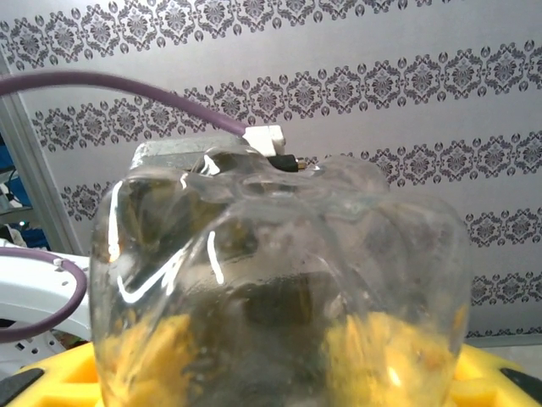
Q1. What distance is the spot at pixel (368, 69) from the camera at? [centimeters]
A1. I'd estimate 50.0 cm.

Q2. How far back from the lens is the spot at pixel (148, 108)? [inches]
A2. That's 21.3 in.

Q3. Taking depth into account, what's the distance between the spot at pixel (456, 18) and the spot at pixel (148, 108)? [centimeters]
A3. Around 48.1 cm.

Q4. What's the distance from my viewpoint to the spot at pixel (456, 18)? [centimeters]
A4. That's 46.7 cm.

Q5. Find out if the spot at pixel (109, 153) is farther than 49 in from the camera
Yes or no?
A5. no

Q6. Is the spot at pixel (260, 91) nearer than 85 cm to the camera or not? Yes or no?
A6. yes

